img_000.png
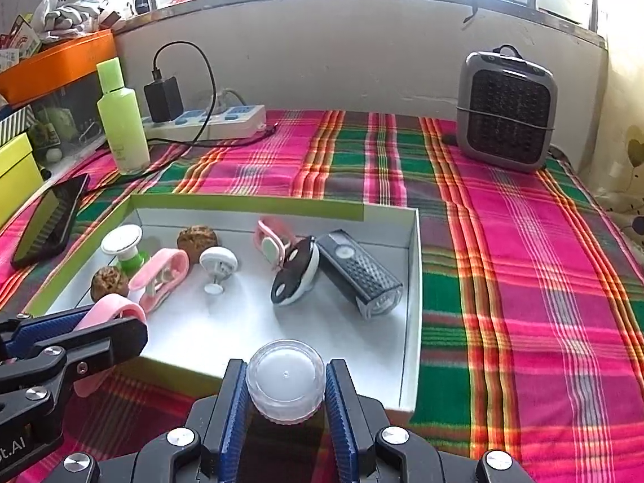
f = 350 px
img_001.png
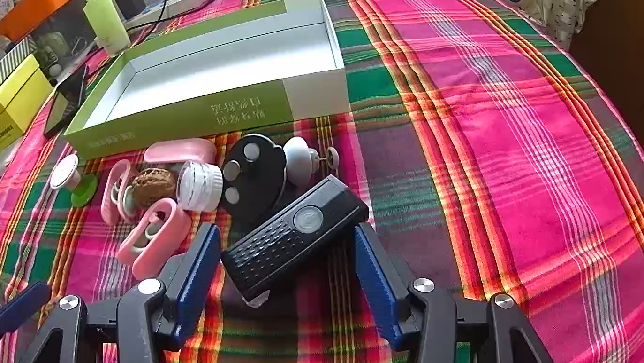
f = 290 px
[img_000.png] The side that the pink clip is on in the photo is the left.
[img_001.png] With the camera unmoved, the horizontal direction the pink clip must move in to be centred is right.
